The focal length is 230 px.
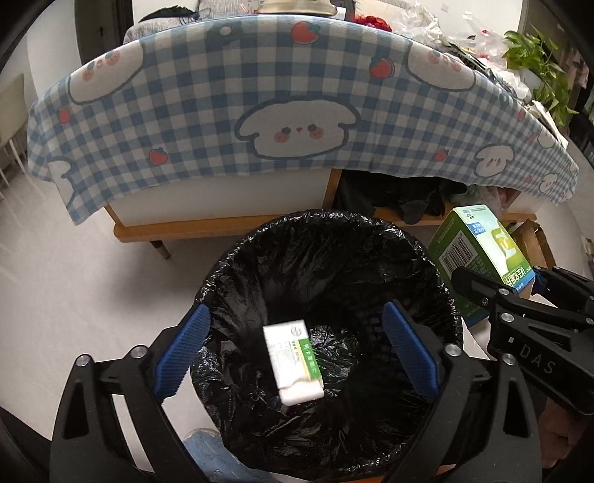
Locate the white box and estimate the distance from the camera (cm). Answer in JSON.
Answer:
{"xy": [293, 366], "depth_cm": 26.9}

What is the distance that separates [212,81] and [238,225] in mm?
246

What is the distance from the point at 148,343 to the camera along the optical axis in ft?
1.28

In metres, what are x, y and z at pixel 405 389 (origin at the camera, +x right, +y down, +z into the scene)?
(0.133, 0.177, 0.212)

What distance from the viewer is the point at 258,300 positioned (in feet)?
1.00

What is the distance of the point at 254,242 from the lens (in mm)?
240

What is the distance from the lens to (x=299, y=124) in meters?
0.21

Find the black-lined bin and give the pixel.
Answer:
(438, 282)

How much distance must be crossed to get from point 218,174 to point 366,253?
8.28 inches

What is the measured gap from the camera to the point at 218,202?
13.39 inches

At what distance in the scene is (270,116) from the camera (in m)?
0.20

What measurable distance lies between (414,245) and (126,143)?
0.35 meters

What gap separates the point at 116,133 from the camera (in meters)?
0.17

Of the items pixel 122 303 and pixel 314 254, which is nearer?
pixel 314 254

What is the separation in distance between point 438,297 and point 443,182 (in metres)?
0.29

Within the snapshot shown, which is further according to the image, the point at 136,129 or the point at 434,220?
the point at 434,220

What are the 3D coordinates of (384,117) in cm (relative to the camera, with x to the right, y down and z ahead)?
(9.8, -13.8, 20.8)

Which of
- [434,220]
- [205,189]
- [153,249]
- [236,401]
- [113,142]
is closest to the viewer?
[236,401]

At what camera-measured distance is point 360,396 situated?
0.28 m
